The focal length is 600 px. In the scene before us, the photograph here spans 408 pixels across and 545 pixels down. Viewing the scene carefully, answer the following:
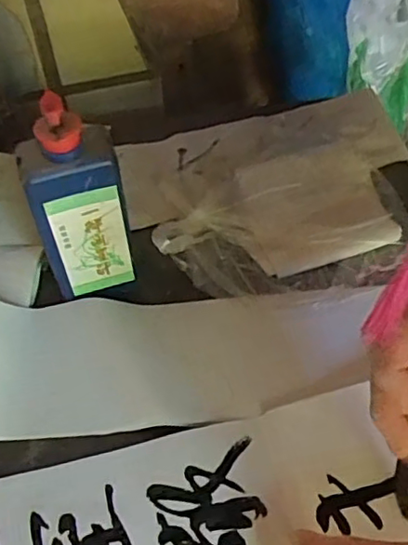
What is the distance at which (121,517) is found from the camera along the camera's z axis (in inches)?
13.58

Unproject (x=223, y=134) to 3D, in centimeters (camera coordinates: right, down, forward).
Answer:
(1.7, -12.3, 54.4)

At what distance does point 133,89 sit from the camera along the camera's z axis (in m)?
0.619

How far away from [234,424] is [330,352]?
0.086m

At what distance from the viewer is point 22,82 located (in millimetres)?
577

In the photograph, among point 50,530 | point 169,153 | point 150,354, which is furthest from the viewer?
point 169,153

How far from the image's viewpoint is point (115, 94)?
61.6 centimetres

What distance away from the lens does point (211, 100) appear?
0.672m

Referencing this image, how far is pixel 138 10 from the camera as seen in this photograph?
572mm

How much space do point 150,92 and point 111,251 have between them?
11.17 inches

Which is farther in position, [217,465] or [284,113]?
[284,113]

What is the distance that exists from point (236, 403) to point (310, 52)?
1.212 ft

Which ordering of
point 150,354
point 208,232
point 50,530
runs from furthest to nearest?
point 208,232
point 150,354
point 50,530

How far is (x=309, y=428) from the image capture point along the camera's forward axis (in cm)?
37.3

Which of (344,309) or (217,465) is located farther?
(344,309)

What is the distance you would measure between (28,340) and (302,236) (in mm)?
213

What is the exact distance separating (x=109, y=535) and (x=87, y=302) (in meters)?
0.158

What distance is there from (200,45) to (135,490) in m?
0.455

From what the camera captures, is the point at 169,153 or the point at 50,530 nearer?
the point at 50,530

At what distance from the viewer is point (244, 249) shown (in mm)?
455

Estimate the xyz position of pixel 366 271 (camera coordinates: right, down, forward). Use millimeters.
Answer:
(121, 0, 449)

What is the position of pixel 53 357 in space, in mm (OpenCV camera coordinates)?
(-100, 57, 392)

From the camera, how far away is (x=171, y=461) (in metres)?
0.361
